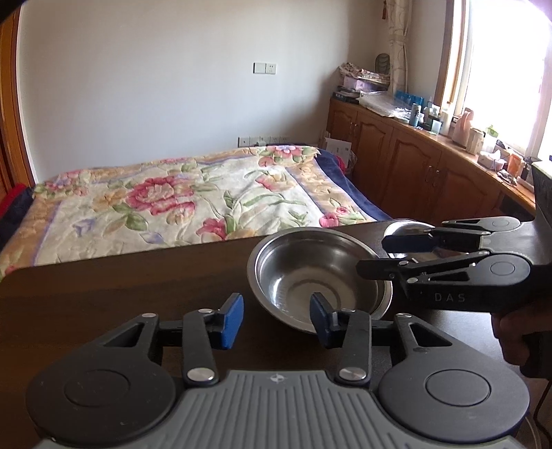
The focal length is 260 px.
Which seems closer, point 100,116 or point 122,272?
point 122,272

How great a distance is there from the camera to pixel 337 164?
1234 mm

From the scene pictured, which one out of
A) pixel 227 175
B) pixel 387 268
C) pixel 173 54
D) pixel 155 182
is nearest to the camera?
pixel 387 268

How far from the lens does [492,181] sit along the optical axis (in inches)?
33.51

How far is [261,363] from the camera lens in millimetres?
197

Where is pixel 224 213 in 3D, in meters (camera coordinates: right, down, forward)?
(-0.184, -0.099, 0.842)

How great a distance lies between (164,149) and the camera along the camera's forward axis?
1707mm

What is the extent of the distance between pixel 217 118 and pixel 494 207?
1828 millimetres

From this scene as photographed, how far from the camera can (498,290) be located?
0.352 ft

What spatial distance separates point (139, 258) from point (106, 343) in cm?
23.3

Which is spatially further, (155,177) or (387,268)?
(155,177)

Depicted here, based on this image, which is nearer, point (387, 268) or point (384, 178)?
point (387, 268)

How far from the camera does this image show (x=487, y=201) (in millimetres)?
895

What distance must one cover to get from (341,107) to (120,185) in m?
1.652

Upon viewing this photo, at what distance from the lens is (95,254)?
61.6 centimetres

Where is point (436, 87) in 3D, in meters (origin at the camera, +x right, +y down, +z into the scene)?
(1.075, -1.068, 1.291)

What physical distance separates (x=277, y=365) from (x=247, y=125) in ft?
6.319

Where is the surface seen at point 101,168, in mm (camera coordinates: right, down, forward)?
(-873, -364, 1011)

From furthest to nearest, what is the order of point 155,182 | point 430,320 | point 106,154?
point 106,154
point 155,182
point 430,320

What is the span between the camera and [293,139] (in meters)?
2.019

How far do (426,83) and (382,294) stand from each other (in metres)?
1.901

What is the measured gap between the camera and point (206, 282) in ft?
0.856

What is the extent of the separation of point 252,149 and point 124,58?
3.902 ft
